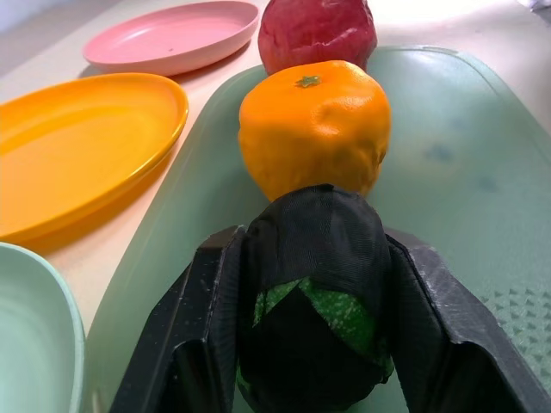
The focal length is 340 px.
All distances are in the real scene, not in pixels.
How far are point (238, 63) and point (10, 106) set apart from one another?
0.643 ft

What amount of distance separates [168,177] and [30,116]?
0.170 meters

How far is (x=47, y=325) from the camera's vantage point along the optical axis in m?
0.130

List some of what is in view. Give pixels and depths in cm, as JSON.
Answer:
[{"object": "dark green-black fruit", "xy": [314, 292], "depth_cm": 6.9}]

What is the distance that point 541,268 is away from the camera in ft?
0.406

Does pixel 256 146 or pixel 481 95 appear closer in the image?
pixel 256 146

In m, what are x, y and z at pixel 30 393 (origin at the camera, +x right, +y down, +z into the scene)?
(-0.084, 0.064, 0.114)

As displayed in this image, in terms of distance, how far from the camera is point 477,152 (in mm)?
176

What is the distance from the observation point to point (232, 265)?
0.271 feet

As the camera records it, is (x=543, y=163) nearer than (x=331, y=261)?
No

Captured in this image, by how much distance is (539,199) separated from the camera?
0.148 m

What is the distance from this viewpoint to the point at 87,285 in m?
0.152

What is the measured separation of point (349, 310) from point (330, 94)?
8.8 centimetres

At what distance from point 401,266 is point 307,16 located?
169 millimetres

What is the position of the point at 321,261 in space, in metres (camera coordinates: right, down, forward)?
(0.010, 0.011, 0.072)

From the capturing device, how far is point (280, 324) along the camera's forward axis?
0.230ft

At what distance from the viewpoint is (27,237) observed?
162 millimetres

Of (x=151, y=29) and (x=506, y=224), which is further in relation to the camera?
(x=151, y=29)
